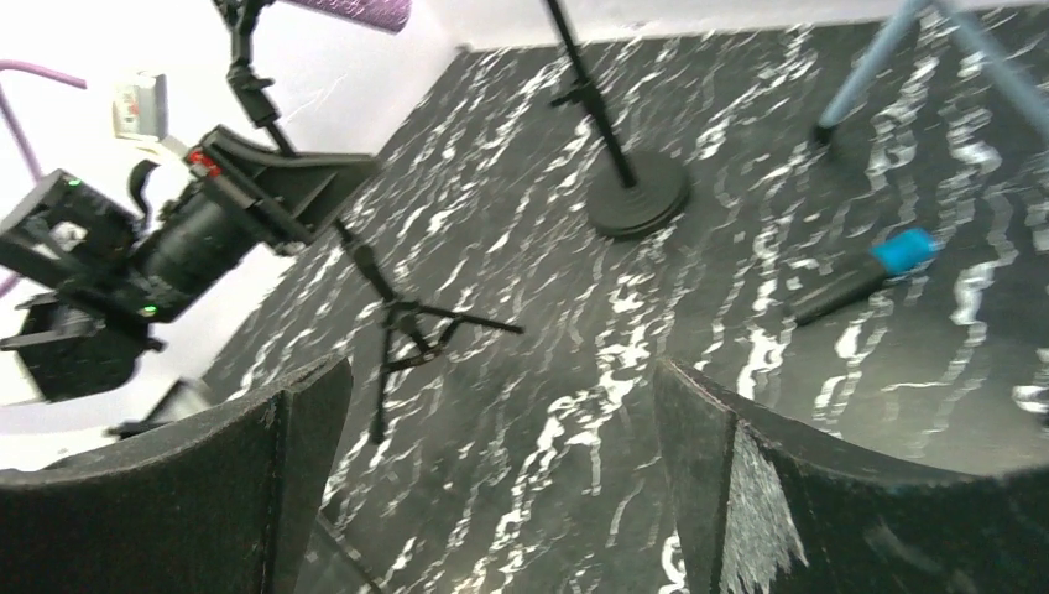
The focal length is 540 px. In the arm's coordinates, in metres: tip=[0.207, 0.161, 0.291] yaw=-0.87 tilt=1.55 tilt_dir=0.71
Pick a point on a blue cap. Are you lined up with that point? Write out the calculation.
Blue cap: pixel (912, 248)
Spot straight below the gripper: (721, 566)
Gap right in the image ≈ 0.182 m
Gap up in the image ≈ 0.184 m
Image right, in the arm's axes = (cos(yaw), sin(yaw)) = (cos(-0.87), sin(-0.87)) = (0.645, -0.764)
Image up, in the arm's axes = (-sin(yaw), cos(yaw)) = (0.764, 0.645)
Move = gap right × image right + gap up × image up = 0.182 × (0.645, -0.764) + 0.184 × (0.764, 0.645) = (0.258, -0.020) m
Target = tip + move = (0.207, 0.161) + (0.258, -0.020) = (0.465, 0.141) m
Distance to move = √(0.258² + (-0.020)²) = 0.259 m
Lined up (within 0.02 m)? 0.259 ≥ 0.02, so no
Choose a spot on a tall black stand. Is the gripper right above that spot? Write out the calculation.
Tall black stand: pixel (638, 194)
Spot straight below the gripper: (721, 566)
Gap right in the image ≈ 0.002 m
Gap up in the image ≈ 0.334 m
Image right, in the arm's axes = (cos(yaw), sin(yaw)) = (cos(-0.87), sin(-0.87)) = (0.645, -0.764)
Image up, in the arm's axes = (-sin(yaw), cos(yaw)) = (0.764, 0.645)
Move = gap right × image right + gap up × image up = 0.002 × (0.645, -0.764) + 0.334 × (0.764, 0.645) = (0.256, 0.214) m
Target = tip + move = (0.207, 0.161) + (0.256, 0.214) = (0.463, 0.375) m
Distance to move = √(0.256² + 0.214²) = 0.334 m
Lined up (within 0.02 m)? 0.334 ≥ 0.02, so no
